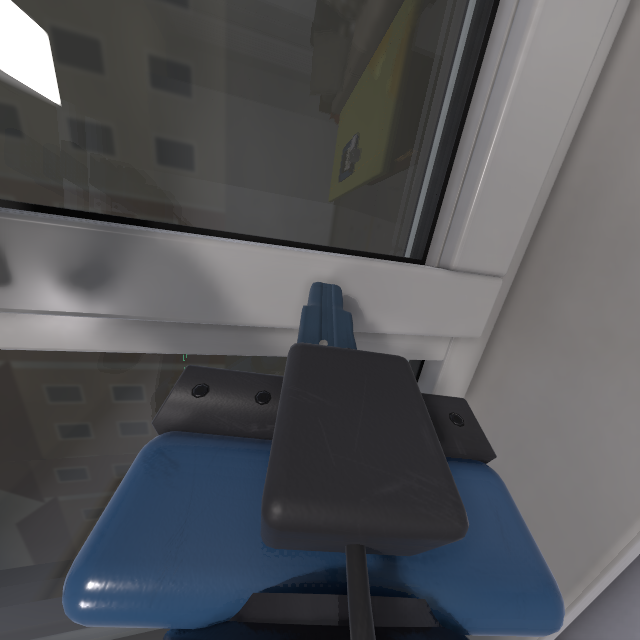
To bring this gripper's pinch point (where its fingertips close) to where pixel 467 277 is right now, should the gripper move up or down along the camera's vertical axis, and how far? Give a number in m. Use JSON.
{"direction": "up", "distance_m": 0.024}

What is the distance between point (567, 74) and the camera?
15.6cm

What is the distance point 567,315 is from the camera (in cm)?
19.4

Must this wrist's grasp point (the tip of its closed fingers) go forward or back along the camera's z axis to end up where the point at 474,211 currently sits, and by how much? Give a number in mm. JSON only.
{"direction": "forward", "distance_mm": 21}

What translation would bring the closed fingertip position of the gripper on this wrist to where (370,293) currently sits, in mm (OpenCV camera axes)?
(39, -8, 27)

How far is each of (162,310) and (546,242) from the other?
0.332 meters

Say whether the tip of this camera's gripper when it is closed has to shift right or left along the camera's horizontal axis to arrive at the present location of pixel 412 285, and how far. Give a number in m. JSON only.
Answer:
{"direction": "right", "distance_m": 0.075}

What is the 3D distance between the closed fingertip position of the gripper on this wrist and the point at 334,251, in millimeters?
67

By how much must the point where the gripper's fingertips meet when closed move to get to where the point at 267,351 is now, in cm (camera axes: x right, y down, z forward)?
(-5.1, 4.3, 5.1)

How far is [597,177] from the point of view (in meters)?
0.181

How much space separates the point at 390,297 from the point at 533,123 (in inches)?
6.20

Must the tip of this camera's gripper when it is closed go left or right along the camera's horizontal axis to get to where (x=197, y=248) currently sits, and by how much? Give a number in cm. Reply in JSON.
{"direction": "left", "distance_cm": 8.3}

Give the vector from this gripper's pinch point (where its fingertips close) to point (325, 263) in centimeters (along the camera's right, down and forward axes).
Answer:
(0.2, -2.9, 1.1)

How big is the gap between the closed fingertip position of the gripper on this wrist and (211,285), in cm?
7.9

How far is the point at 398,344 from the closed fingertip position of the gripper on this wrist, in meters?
0.118

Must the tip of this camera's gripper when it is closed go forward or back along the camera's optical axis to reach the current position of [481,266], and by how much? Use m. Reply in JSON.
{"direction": "forward", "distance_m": 0.039}

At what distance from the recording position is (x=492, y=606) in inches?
1.65

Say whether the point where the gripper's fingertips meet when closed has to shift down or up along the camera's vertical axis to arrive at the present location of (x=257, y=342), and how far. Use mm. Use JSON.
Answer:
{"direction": "down", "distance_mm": 34}

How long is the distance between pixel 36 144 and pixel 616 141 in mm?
2341

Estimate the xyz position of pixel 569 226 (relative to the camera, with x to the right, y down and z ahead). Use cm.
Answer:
(21.6, -8.1, 19.6)
